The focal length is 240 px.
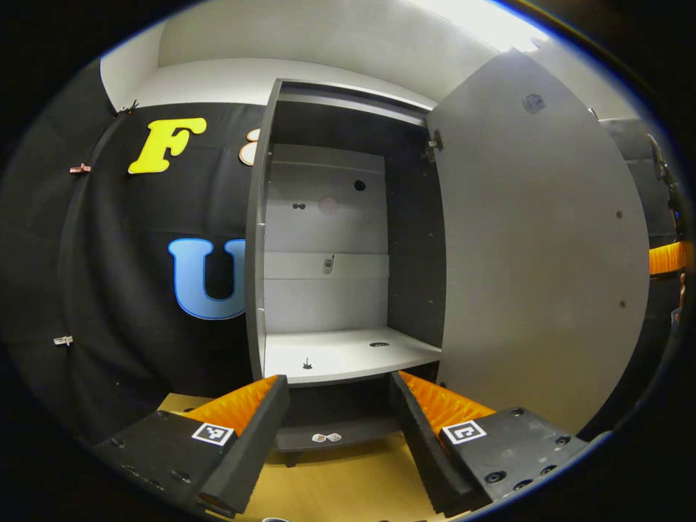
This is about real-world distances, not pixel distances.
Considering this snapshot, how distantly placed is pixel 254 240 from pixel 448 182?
0.373 meters

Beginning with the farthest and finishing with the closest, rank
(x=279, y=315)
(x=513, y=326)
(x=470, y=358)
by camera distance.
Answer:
(x=279, y=315), (x=470, y=358), (x=513, y=326)

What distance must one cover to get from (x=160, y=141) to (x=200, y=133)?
0.585ft

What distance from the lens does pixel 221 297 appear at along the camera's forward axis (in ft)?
2.203

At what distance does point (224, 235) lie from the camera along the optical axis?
2.273 feet

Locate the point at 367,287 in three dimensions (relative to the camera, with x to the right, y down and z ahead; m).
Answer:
(0.057, 0.087, 0.670)

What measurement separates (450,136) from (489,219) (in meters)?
0.220

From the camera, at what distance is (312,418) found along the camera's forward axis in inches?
17.33

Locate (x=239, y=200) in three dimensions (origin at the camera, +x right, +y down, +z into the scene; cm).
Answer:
(-37.1, -23.7, 72.6)

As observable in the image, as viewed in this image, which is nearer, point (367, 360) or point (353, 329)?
point (367, 360)

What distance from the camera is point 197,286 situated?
64.1 centimetres

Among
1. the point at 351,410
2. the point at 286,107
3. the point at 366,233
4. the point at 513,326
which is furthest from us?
the point at 366,233

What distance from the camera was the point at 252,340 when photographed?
0.953 ft

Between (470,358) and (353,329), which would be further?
(353,329)

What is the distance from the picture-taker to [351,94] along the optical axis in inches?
15.87

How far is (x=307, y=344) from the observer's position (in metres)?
0.496

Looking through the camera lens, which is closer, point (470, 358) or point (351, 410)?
point (470, 358)

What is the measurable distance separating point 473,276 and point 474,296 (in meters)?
0.038

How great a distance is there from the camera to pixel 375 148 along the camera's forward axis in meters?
0.645

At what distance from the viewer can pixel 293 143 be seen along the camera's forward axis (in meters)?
0.618

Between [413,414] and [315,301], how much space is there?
556 millimetres

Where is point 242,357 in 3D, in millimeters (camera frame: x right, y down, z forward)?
(-351, 367, 673)

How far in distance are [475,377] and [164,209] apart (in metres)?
0.989
